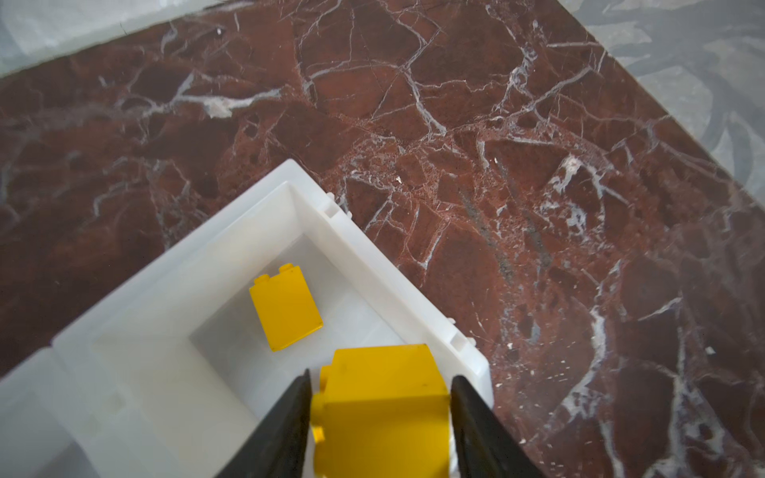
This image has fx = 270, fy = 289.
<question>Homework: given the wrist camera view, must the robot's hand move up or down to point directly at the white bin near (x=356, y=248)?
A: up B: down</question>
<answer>A: up</answer>
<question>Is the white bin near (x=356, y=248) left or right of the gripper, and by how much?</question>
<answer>left 0.4 inches</answer>
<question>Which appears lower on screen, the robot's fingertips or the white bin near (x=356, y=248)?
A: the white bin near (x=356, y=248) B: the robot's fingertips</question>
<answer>B: the robot's fingertips</answer>
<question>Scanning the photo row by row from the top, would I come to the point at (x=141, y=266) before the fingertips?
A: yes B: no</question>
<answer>A: yes</answer>
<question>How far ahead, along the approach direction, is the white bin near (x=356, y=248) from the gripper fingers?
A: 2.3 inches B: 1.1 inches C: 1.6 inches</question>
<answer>A: 2.3 inches</answer>
